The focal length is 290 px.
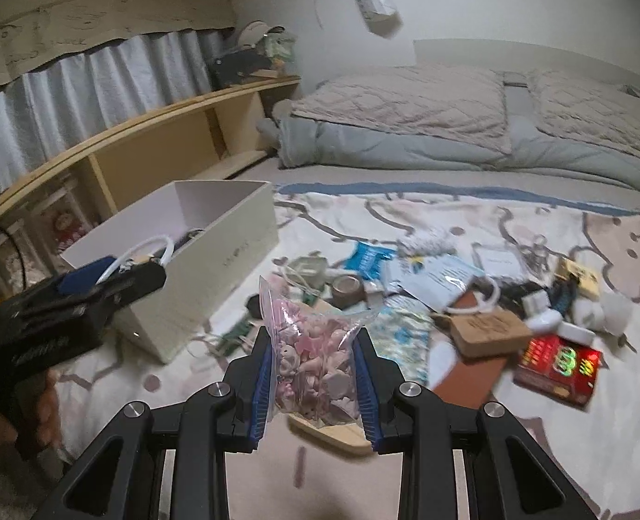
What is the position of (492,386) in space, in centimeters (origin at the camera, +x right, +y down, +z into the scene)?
(14.3, 10.4, 18.9)

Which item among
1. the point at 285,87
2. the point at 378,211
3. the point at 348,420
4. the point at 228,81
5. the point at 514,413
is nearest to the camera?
the point at 348,420

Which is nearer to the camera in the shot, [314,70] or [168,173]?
[168,173]

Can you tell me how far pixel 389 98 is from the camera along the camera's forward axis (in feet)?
2.493

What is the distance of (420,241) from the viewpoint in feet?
1.210

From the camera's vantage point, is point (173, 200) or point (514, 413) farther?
point (173, 200)

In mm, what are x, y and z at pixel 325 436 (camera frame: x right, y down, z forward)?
(5, 135, 191)

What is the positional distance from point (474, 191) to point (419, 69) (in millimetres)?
660

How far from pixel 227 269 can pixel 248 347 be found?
0.129 meters

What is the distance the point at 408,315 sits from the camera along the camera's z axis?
0.888 ft

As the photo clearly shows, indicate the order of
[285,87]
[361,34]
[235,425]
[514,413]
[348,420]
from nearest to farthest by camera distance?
[235,425] → [348,420] → [514,413] → [361,34] → [285,87]

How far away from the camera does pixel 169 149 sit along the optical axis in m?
0.913

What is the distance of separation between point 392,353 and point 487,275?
0.164m

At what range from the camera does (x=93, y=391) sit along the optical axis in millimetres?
251

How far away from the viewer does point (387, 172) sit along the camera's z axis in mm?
746

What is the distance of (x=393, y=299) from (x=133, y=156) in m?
0.949

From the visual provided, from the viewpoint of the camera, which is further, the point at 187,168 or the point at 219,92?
the point at 187,168

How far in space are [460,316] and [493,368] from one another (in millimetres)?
71

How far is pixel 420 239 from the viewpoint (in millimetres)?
370

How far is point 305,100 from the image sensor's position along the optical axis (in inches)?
33.18

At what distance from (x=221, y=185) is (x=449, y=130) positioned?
24.23 inches

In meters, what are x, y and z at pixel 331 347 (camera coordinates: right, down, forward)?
(0.005, 0.036, 0.116)

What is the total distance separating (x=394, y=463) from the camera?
0.174 m
